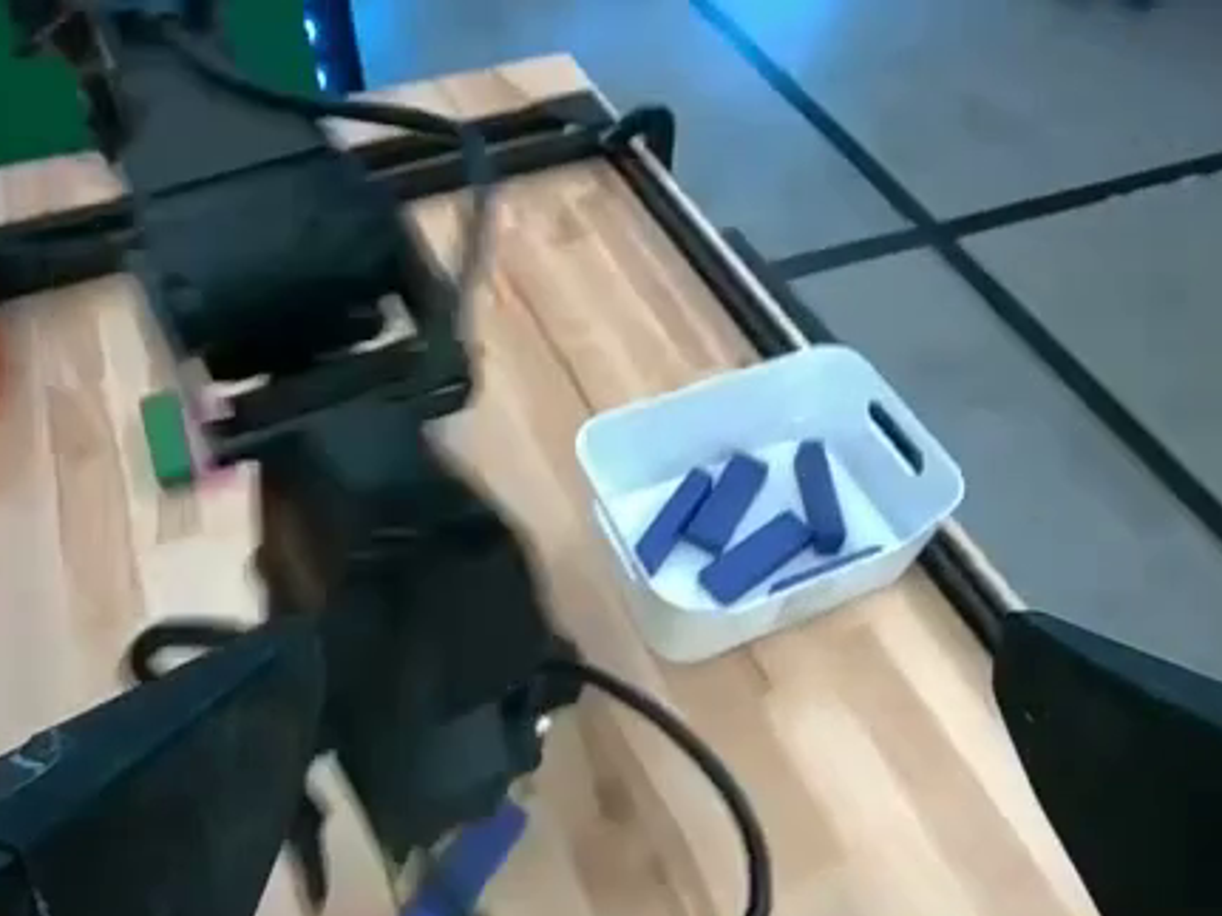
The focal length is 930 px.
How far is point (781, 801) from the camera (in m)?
0.488
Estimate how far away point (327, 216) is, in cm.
26.2
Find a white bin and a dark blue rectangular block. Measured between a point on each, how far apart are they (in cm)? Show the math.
White bin: at (815, 395), depth ~ 59.2 cm
Dark blue rectangular block: at (664, 528), depth ~ 56.6 cm
Gap across the image ~ 13.0 cm
Depth gap = 59.2 - 56.6 = 2.6 cm
Total distance = sqrt(gap across the image**2 + depth gap**2) = sqrt(13.0**2 + 2.6**2) = 13.3 cm
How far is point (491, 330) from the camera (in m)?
0.699
